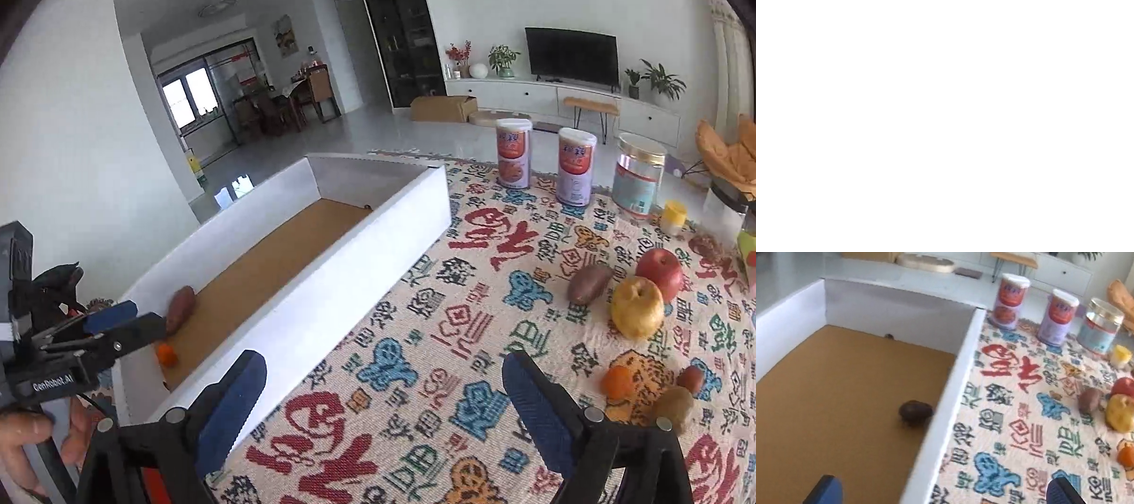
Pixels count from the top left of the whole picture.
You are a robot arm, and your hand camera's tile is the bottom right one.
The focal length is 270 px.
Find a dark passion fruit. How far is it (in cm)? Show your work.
Pixel: (915, 413)
Edge pixels: (912, 427), (918, 401)
Size in the image = √((918 − 912)² + (427 − 401)²) = 27 px
True size ≈ 3.4 cm
Depth = focal length × true size ÷ size in the image = 270 × 3.4 ÷ 27 = 34.0 cm
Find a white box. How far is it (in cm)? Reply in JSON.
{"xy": [947, 416], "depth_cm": 22.7}
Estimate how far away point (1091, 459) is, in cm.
34.0
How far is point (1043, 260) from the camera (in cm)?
234.0
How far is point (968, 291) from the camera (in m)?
2.15
